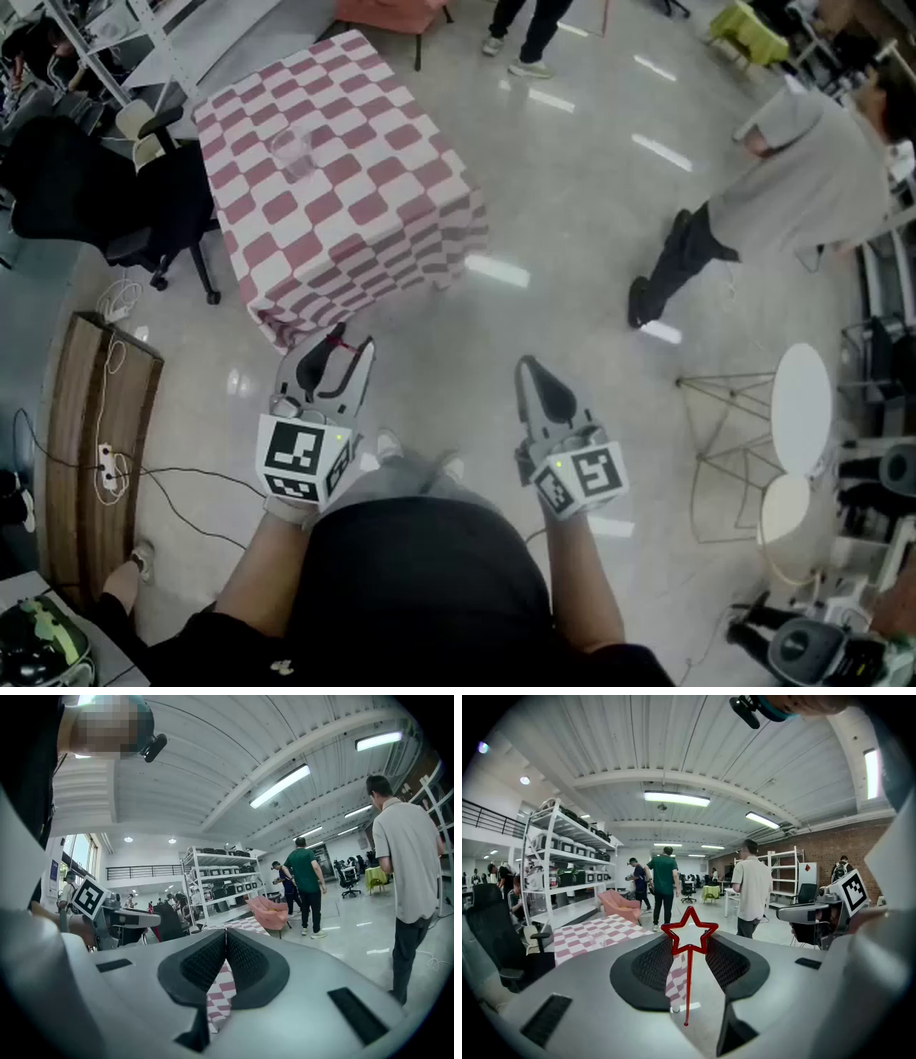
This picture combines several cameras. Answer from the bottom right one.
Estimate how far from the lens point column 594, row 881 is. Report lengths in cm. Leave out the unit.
169.6
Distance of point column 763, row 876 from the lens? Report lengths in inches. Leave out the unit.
39.8
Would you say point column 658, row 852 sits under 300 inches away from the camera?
yes
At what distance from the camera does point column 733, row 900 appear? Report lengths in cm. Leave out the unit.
431.4
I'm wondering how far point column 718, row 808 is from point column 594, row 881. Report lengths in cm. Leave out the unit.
328.8
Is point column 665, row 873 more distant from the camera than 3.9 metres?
no
